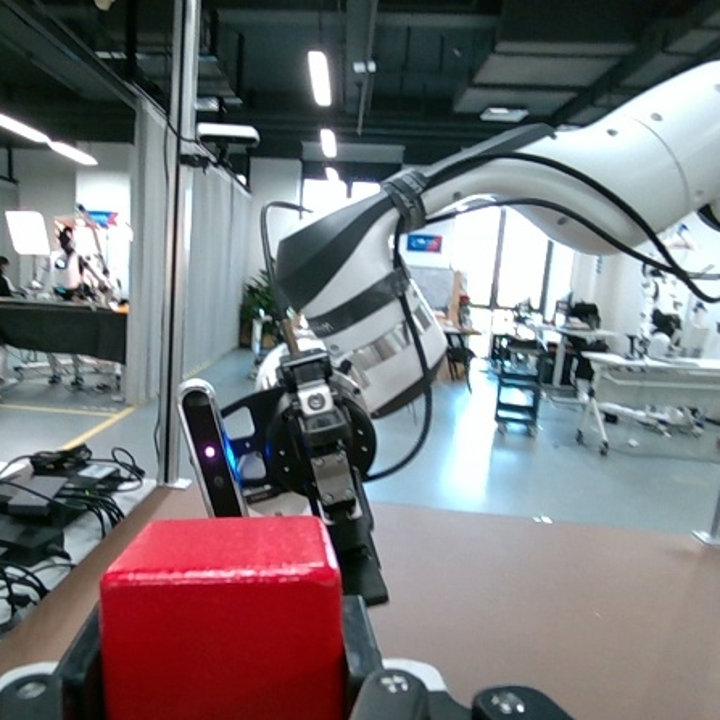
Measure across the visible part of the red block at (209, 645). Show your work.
True size ≈ 4.9 cm
Endpoints: (103, 645), (342, 645)
Size in pixels = 342 − 103 = 239 px
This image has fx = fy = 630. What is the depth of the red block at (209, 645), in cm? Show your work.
Distance from the camera = focal length × true size / size in pixels = 630 × 4.9 / 239 = 12.9 cm
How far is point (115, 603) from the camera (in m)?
0.128
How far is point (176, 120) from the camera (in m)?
1.287
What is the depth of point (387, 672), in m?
0.119
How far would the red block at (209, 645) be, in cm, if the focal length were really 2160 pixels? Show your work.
Distance from the camera = focal length × true size / size in pixels = 2160 × 4.9 / 239 = 44.3 cm
